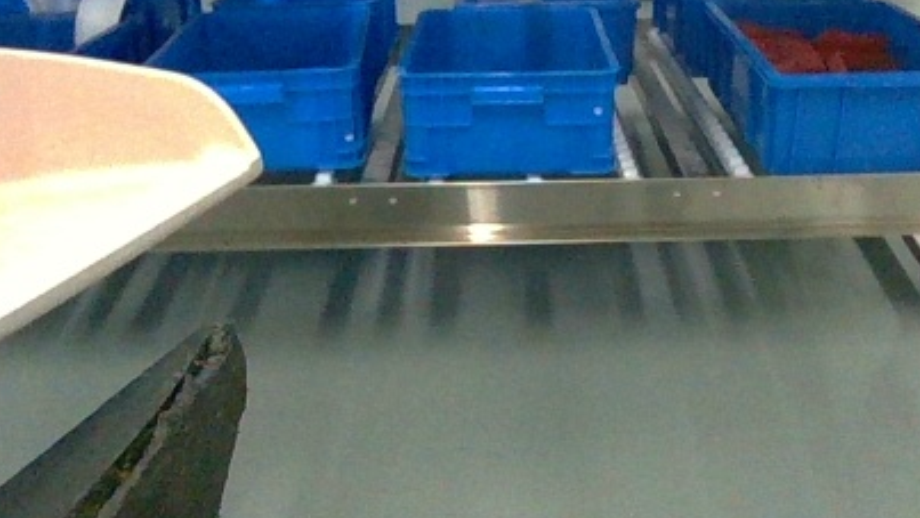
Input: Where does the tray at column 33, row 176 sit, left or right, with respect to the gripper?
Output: The answer is left.
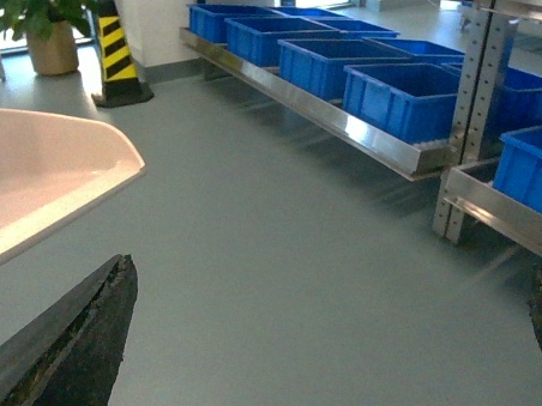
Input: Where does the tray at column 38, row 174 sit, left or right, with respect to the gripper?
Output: The answer is left.
